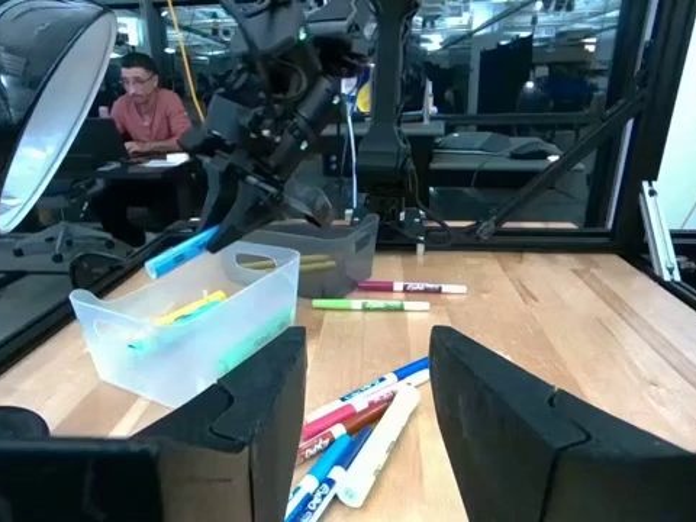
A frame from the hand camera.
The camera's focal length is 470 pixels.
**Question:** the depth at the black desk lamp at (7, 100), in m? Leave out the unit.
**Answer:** 0.194

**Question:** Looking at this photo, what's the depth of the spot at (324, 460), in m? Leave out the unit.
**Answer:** 0.319

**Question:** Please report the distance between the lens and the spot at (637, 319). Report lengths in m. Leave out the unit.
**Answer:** 0.541

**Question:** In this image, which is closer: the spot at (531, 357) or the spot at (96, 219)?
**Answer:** spot at (531, 357)

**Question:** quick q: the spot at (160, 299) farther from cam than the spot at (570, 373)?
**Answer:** Yes.

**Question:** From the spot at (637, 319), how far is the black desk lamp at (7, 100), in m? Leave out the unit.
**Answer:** 0.598

